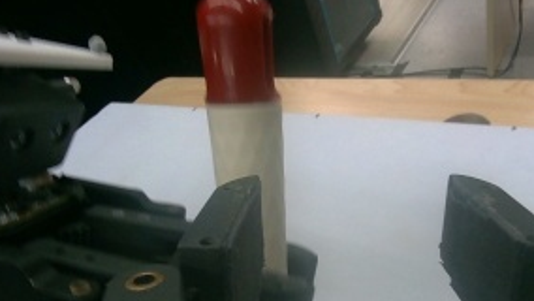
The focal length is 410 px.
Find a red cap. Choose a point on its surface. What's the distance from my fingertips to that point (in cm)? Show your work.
Where the fingertips would meet: at (357, 234), depth ≈ 11.2 cm
Red cap: at (235, 19), depth ≈ 10.7 cm
Forward = object depth - fingertip depth = 10.7 - 11.2 = -0.5 cm
Right of the fingertips ≈ -3.2 cm
Down from the fingertips ≈ -5.7 cm
Total distance = √(forward² + right² + down²) = √((-0.5)² + (-3.2)² + (-5.7)²) = 6.6 cm
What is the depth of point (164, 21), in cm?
119.3
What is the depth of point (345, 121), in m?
0.430
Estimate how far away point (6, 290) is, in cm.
10.6
